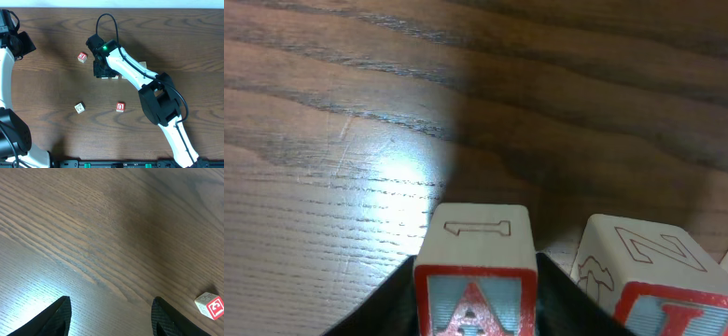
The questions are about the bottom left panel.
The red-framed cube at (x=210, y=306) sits 240mm from the gripper's fingertips.
